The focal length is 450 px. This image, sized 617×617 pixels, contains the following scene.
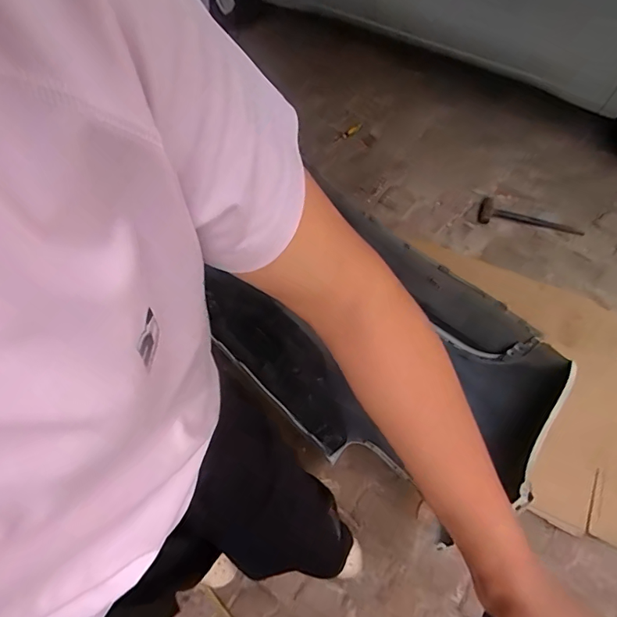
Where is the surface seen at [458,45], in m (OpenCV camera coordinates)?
(0.521, -0.916, 1.578)

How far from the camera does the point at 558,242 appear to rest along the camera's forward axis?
151.1 centimetres

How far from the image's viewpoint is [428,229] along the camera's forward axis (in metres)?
1.617

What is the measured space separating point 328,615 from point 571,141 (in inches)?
66.87

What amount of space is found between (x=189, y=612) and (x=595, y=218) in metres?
1.695

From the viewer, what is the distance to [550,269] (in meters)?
1.468

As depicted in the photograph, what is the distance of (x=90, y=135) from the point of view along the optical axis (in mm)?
141

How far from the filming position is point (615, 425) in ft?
4.255

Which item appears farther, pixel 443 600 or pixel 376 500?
pixel 376 500

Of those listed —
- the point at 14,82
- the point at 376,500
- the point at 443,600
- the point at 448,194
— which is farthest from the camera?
the point at 448,194

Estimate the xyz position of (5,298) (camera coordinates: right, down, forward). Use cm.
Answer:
(-9.5, -0.3, 14.2)

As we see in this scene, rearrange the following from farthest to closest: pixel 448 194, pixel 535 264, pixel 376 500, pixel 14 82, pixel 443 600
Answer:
pixel 448 194
pixel 535 264
pixel 376 500
pixel 443 600
pixel 14 82

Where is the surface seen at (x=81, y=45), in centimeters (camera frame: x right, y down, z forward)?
(-6.6, -7.7, 13.2)

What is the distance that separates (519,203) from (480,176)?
18.4 centimetres

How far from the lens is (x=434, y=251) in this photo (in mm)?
1596

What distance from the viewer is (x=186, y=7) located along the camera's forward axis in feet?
0.560

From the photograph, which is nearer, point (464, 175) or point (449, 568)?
point (449, 568)

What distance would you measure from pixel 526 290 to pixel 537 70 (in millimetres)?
804

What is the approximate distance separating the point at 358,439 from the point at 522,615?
0.972 meters

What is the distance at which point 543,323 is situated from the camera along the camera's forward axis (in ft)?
4.750

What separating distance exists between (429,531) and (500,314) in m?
0.597

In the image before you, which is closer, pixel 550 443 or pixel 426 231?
pixel 550 443

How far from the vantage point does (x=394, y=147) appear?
1921 mm
